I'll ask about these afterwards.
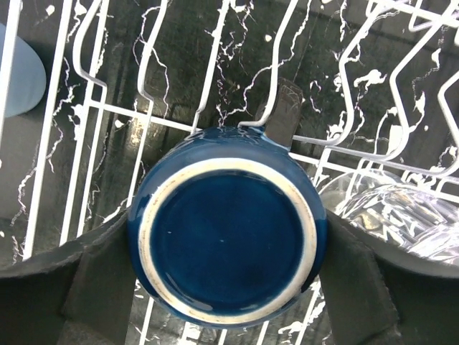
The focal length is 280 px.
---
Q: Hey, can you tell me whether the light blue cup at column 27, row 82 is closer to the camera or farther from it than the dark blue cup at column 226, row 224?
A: farther
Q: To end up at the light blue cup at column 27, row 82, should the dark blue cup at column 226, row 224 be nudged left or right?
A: left
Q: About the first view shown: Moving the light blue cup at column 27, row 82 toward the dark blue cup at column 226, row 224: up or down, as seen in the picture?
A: down
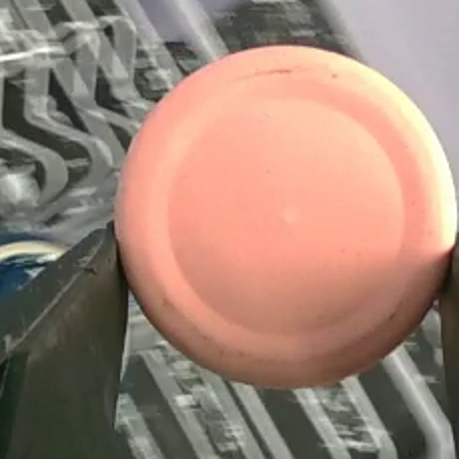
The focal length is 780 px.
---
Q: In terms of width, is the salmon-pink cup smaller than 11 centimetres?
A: yes
